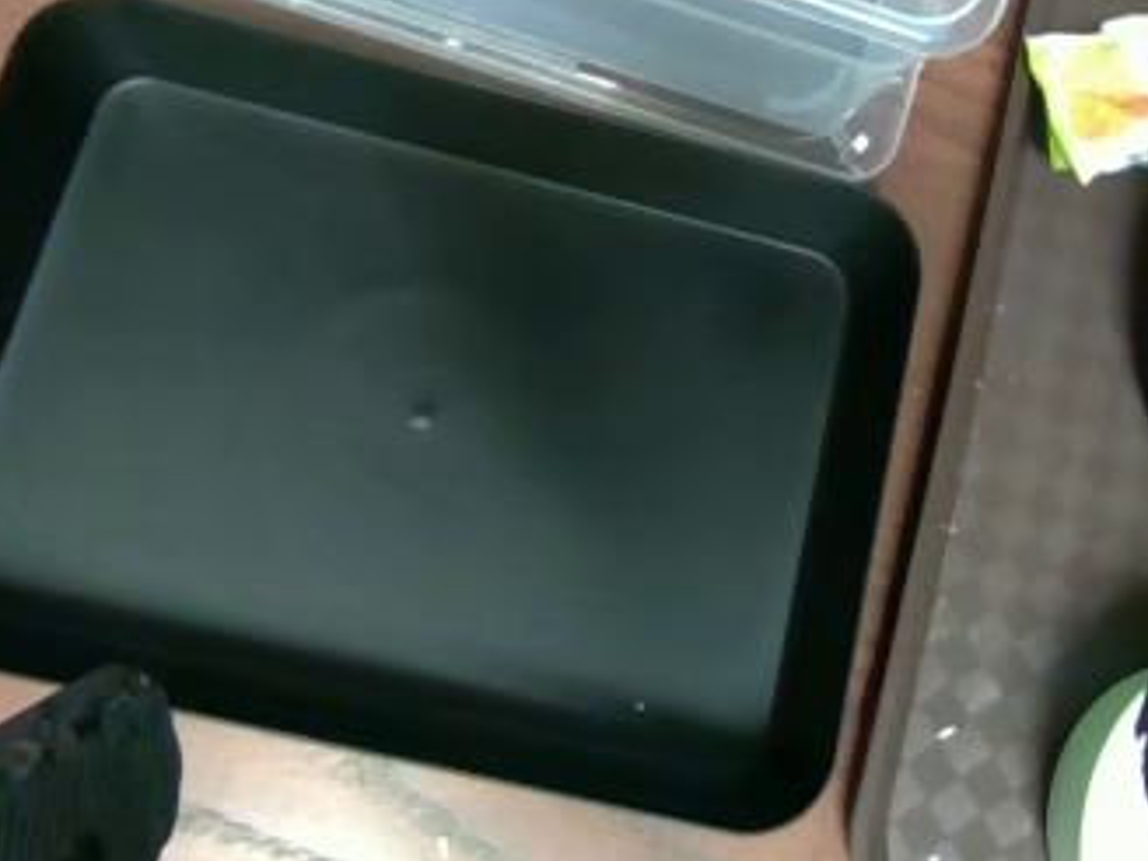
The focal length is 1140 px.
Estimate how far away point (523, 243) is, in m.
0.362
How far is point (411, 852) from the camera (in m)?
0.319
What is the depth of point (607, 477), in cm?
34.9
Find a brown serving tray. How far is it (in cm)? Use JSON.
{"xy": [1076, 575], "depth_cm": 36.3}
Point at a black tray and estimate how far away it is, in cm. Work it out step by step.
Pixel: (376, 428)
Edges: (308, 732), (449, 86)
Span in pixels = sqrt((449 - 308)^2 + (732 - 86)^2) = 661 px
True span ≈ 19.4 cm
Depth = focal length * true span / span in pixels = 1140 * 19.4 / 661 = 33.5 cm
